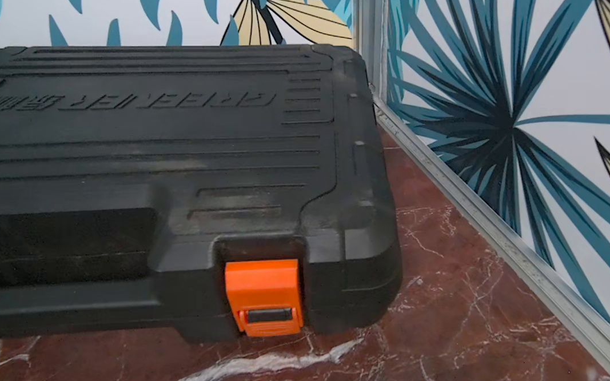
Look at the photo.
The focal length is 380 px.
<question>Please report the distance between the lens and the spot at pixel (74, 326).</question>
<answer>22.8 cm</answer>
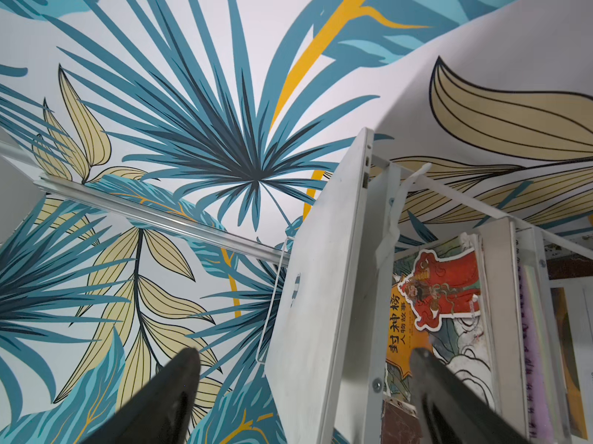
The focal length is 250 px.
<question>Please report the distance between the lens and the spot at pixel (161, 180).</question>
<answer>52.3 cm</answer>
